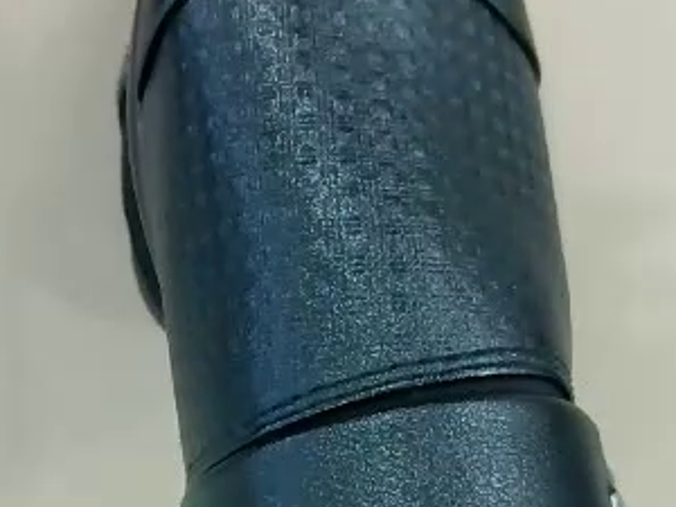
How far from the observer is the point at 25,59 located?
391 mm

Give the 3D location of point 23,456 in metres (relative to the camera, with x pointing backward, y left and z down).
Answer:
(-0.400, 0.165, 0.105)

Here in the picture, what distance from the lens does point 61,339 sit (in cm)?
39.5

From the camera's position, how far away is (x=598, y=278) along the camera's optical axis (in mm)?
377

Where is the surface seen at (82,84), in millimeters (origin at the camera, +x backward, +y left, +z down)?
(-390, 124, -87)

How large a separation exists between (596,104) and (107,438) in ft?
0.957

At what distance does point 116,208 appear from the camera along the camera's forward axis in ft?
1.281

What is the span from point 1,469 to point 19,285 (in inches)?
4.02

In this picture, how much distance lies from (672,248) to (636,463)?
0.105m

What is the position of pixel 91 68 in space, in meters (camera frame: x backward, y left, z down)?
(-0.389, 0.119, -0.094)

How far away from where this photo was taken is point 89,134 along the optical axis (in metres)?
0.390

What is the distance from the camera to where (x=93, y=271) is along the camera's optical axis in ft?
1.289

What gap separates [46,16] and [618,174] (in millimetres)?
290

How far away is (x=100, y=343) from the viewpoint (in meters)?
0.394

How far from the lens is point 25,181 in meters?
0.394

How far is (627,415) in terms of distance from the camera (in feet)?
1.239
